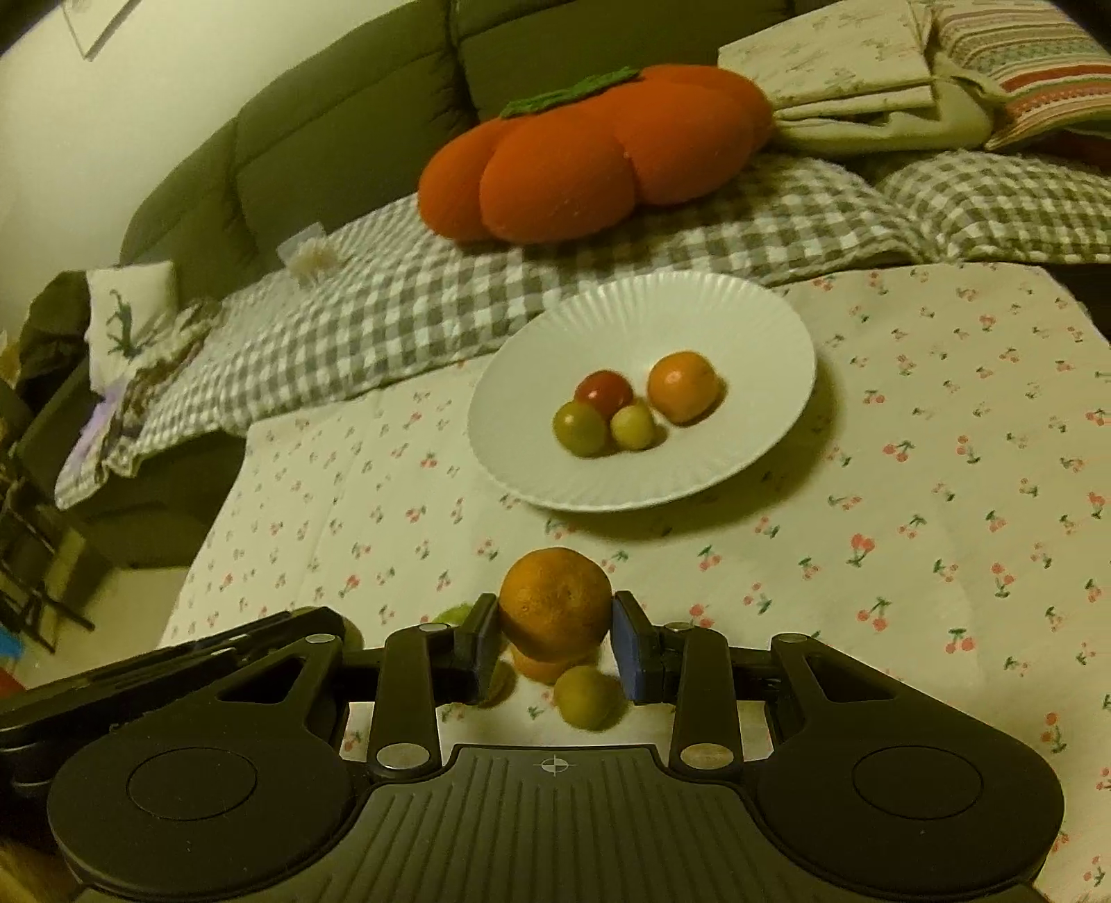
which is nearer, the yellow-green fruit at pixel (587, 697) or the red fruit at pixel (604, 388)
yellow-green fruit
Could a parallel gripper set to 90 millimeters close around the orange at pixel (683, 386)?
Yes.
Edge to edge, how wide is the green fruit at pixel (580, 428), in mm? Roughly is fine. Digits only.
33
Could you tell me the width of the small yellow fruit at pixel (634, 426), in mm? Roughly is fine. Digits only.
26
